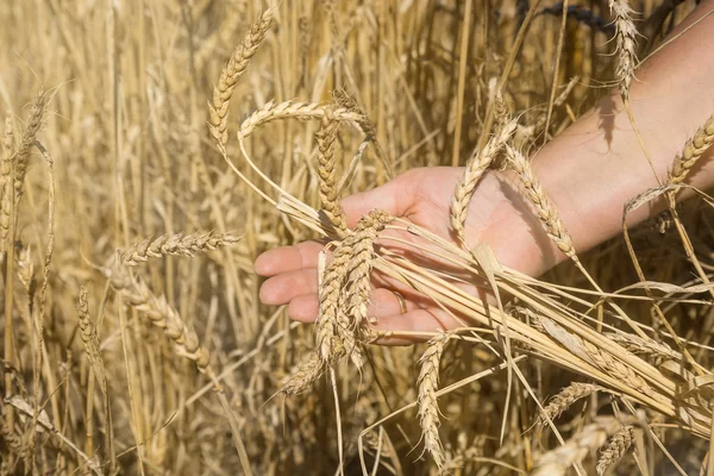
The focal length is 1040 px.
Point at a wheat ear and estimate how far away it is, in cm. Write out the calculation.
Location: (235, 74)
Edges: (211, 132), (268, 8)
Span in the image = sqrt((268 - 211)^2 + (132 - 8)^2) = 136 px
Real span ≈ 8.5 cm
Distance = focal length * real span / span in the image = 1040 * 8.5 / 136 = 65.0 cm
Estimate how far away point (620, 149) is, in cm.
76.6
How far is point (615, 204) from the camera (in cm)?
76.6
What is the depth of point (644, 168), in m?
0.756
